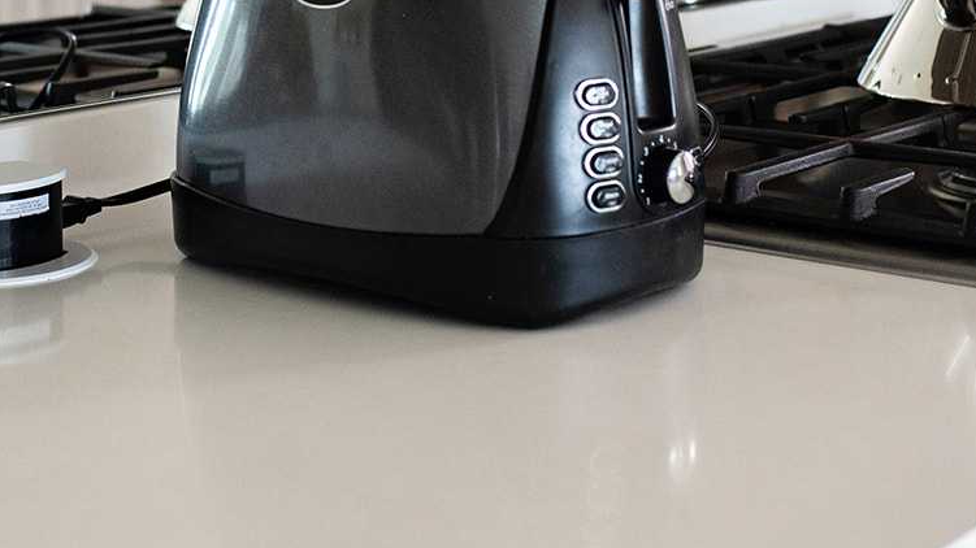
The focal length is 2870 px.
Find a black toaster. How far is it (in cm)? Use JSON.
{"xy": [443, 103], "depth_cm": 140.8}
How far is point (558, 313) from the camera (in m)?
1.402
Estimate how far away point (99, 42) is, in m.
1.684
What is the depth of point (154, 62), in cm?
171.4
